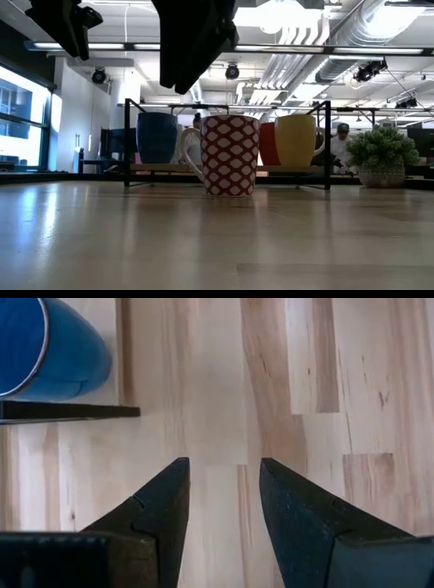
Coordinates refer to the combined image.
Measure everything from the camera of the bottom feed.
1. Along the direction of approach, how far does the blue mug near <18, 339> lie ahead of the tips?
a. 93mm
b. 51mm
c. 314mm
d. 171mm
d
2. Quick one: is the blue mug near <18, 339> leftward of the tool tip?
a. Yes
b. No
a
